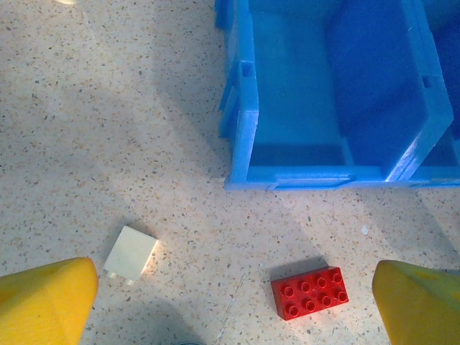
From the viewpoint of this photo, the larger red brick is 24.9 cm away.
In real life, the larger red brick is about 6.6 cm long.
